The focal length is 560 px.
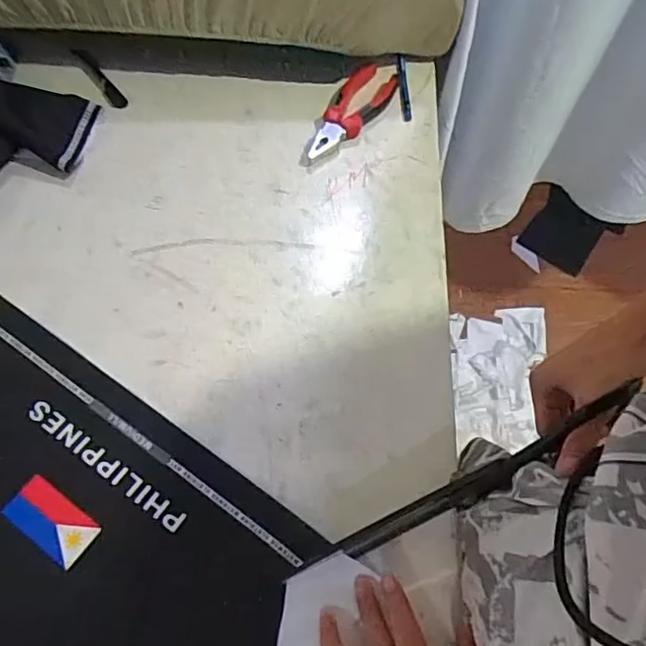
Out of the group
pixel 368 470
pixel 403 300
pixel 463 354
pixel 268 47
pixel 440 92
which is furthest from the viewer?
pixel 463 354

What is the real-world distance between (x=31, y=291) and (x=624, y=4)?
0.82 m

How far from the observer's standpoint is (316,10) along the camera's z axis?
1.998 feet

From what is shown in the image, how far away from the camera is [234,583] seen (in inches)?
16.55

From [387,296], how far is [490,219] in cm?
58.2

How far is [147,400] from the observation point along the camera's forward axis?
490 mm

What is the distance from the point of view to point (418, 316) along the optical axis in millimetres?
527

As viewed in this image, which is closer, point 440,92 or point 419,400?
point 419,400

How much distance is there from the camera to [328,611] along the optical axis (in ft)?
1.34

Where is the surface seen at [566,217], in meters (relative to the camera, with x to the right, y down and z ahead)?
(0.716, -0.311, 1.652)

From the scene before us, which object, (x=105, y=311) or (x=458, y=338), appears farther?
(x=458, y=338)

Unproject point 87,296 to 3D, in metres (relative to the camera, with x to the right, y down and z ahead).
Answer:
(-0.227, -0.025, 0.541)

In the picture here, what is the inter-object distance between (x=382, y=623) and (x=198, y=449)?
7.68 inches

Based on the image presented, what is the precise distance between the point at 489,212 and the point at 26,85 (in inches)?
29.50

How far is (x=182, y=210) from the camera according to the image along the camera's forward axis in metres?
0.60

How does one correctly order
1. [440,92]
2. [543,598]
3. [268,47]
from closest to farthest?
[543,598], [268,47], [440,92]

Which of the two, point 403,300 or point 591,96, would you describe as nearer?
point 403,300

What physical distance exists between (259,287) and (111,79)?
377 millimetres

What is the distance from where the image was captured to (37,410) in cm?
48.9

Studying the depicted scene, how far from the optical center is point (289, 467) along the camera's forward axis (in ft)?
1.50

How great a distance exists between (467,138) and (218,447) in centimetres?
64.6

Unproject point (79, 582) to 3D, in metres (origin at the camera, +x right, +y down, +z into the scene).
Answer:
(-0.184, 0.196, 0.424)

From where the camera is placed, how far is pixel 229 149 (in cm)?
64.0
